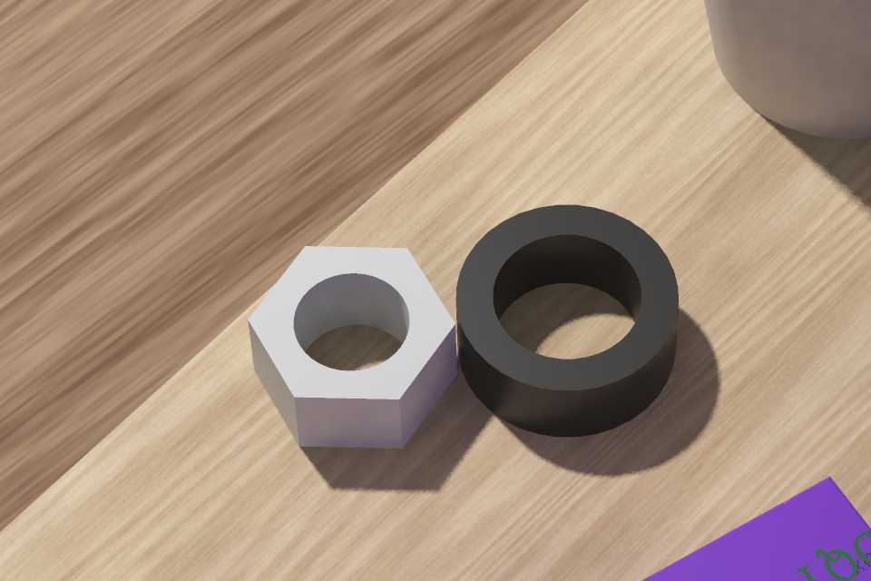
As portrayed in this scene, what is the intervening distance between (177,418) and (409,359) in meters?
0.055

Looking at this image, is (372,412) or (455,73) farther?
(455,73)

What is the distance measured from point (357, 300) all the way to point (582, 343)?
0.164 feet

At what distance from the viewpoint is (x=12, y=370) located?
2.569 ft

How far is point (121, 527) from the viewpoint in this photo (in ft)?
2.493

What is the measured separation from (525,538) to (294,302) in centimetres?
7.1

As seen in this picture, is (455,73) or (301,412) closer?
(301,412)

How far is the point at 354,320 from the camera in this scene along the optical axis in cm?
78.5

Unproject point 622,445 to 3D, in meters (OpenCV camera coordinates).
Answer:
(0.040, 0.033, 0.768)

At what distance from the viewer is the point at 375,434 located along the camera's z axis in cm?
76.4

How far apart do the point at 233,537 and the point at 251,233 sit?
7.8 cm

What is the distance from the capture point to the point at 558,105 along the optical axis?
81.9 cm

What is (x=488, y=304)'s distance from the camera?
2.514 ft

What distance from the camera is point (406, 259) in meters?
0.772

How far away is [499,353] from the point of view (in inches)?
29.89

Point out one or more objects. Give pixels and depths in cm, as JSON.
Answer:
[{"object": "nut", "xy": [346, 300], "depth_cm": 77.8}]

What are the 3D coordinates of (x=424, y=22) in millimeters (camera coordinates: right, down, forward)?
(-3, -63, 833)
